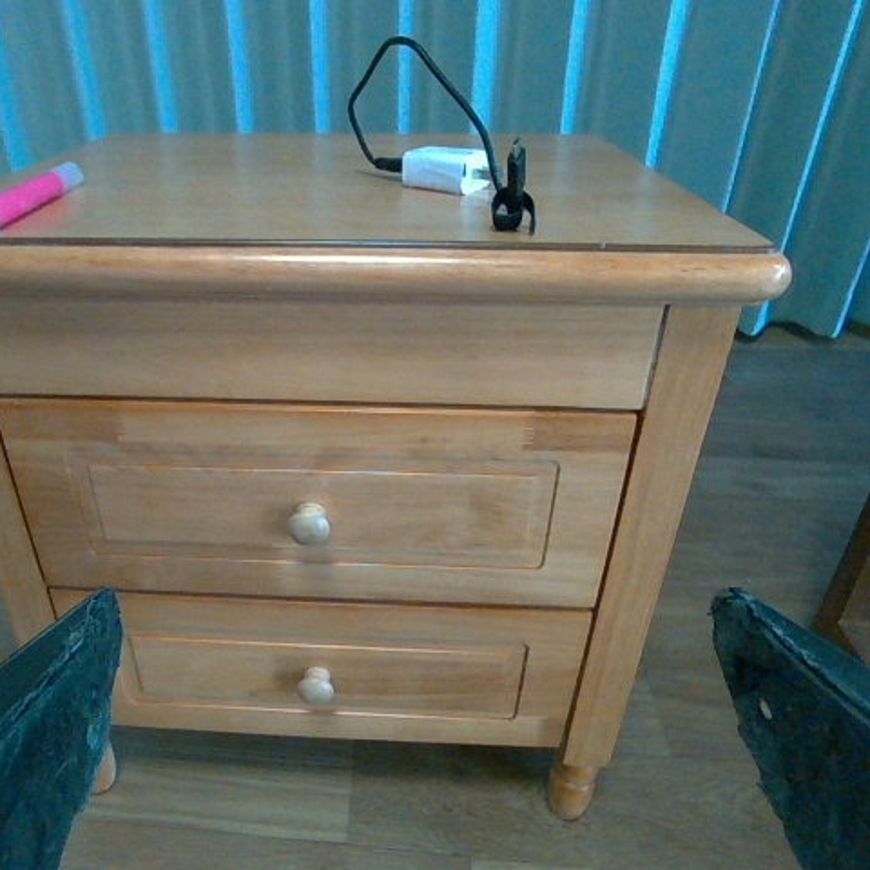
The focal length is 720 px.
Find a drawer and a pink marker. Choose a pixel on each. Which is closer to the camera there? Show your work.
Drawer: at (153, 497), depth ~ 44.6 cm
Pink marker: at (0, 209), depth ~ 39.0 cm
Comparison: 39.0 < 44.6
Answer: pink marker
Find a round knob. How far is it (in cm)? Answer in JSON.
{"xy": [310, 526], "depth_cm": 42.7}
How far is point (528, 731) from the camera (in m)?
0.544
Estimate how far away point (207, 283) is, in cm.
36.3
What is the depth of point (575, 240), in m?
0.351
